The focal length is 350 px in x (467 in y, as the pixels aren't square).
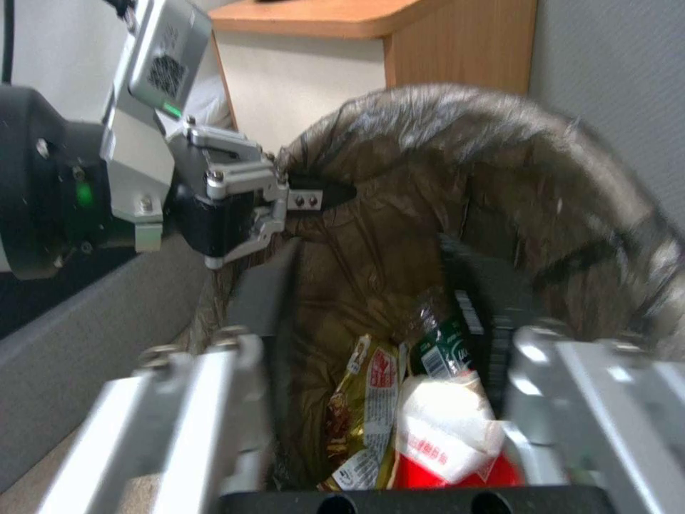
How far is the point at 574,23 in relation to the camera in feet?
1.526

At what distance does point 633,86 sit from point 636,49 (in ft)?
0.117

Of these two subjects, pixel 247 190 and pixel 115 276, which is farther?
pixel 115 276

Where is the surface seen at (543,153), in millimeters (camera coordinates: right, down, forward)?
(88, -34, 153)

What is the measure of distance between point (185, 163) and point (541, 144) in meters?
0.168

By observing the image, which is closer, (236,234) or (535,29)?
(236,234)

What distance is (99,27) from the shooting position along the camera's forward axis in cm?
45.0

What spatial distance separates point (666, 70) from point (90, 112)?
0.727 m

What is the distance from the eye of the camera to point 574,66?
488 millimetres

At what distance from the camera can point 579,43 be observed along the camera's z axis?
47.2 cm

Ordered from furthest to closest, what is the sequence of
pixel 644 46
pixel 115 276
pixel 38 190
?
pixel 115 276, pixel 644 46, pixel 38 190

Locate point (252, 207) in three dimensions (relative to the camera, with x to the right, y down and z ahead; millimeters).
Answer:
(-49, -19, 187)

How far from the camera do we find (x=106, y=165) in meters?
0.156

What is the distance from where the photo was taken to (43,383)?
0.528 meters

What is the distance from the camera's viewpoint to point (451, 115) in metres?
0.154

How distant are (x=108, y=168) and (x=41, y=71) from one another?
16.07 inches

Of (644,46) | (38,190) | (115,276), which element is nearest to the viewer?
(38,190)

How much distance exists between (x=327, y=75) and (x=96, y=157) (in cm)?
26.0

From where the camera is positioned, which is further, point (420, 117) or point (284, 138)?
point (284, 138)

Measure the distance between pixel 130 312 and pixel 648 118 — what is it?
2.615 feet

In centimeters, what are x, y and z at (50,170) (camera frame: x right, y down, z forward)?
(-12.3, -2.7, 14.5)

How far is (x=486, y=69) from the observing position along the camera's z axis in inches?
17.63

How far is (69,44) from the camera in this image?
17.24 inches
